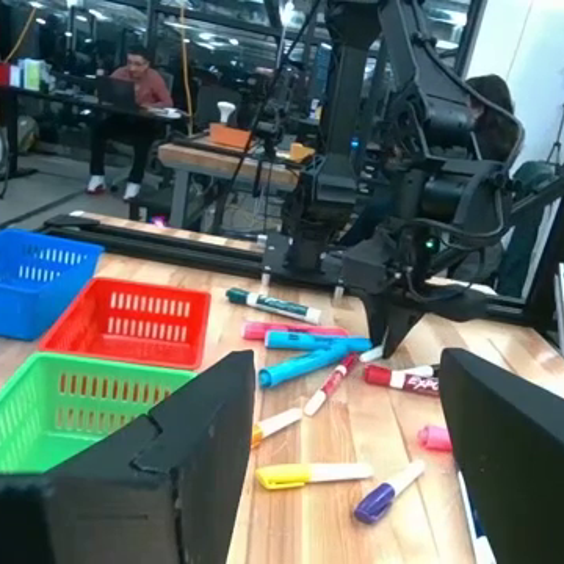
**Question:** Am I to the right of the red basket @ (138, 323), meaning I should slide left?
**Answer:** Yes

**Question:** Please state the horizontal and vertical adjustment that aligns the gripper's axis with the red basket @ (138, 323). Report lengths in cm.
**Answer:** 17.7 centimeters left, 15.0 centimeters down

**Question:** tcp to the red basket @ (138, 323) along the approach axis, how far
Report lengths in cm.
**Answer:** 36.3 centimeters

